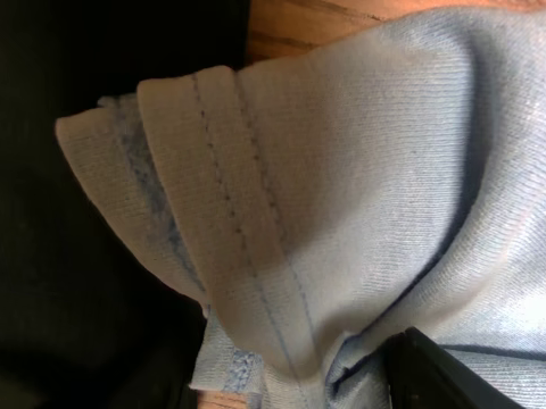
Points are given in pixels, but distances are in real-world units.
line length the point at [542, 118] to the point at [270, 109]: 47 millimeters
Distance (the point at [49, 207], the point at [234, 299]): 45 millimeters
the point at [270, 109] z-depth: 64 millimeters
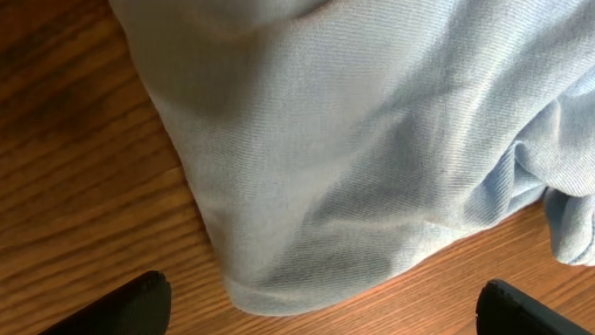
line length the point at [212, 106] to the point at [176, 80]: 14 millimeters
Distance (the point at [238, 257], the point at [175, 291]): 53 millimeters
the point at [212, 106] z-depth: 103 millimeters
